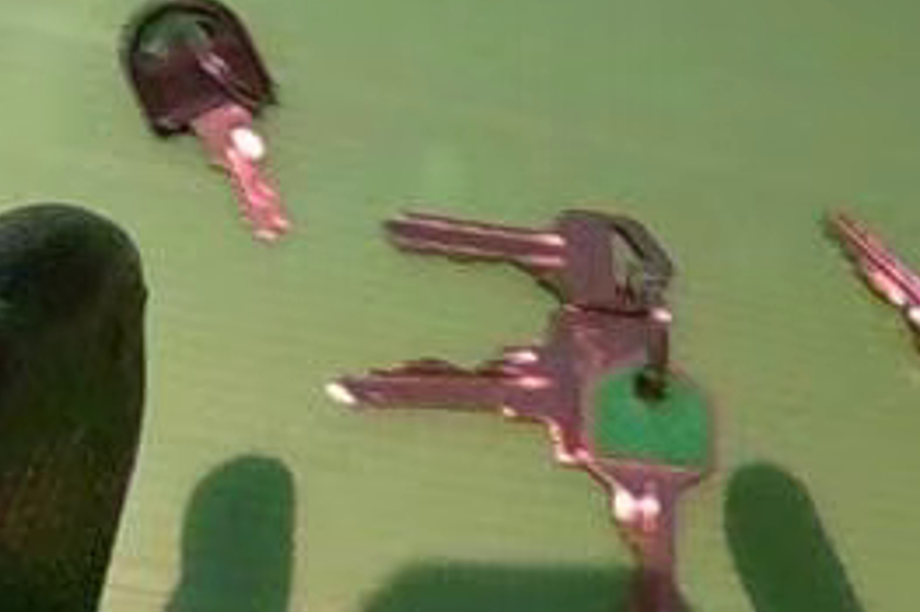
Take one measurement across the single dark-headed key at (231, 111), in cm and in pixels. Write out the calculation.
Actual span ~ 1.7 cm
Edge pixels: (172, 138), (274, 93)
Apparent span = sqrt((274 - 172)**2 + (138 - 93)**2) = 111 px
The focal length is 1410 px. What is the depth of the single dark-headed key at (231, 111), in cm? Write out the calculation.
Depth = focal length * actual span / apparent span = 1410 * 1.7 / 111 = 21.6 cm
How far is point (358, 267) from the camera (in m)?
0.217
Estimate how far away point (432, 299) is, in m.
0.218
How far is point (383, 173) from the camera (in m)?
0.226
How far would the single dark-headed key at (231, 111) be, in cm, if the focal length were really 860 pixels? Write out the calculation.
Depth = focal length * actual span / apparent span = 860 * 1.7 / 111 = 13.2 cm
